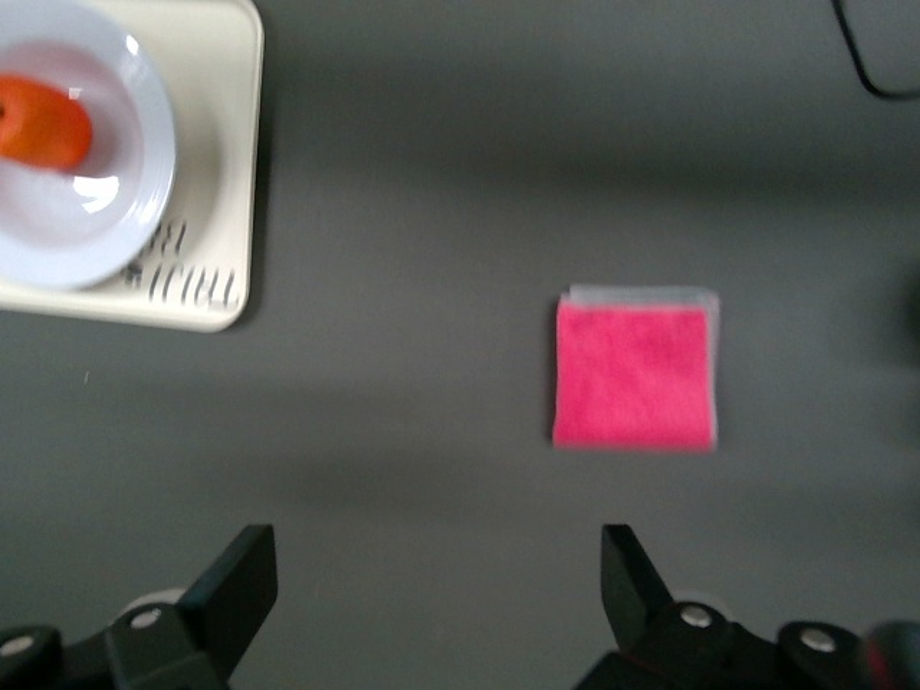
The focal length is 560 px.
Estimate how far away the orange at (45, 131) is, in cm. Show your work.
Actual size ≈ 6.1 cm
Edges: (45, 167), (46, 84)
Size in pixels = √((46 - 45)² + (167 - 84)²) = 83 px
Depth = focal length · actual size / size in pixels = 560 · 6.1 / 83 = 41.2 cm
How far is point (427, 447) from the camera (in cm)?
45.9
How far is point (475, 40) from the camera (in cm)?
42.3
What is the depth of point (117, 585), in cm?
50.2
